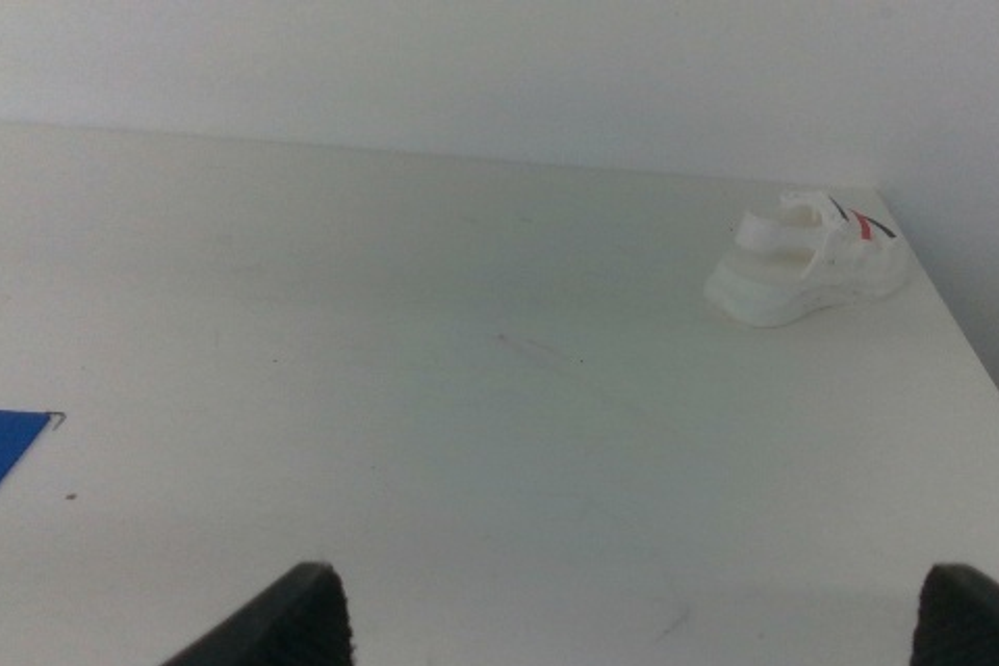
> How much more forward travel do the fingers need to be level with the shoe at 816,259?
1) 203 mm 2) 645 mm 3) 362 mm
3
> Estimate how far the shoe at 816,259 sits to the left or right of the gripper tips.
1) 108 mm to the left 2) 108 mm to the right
2
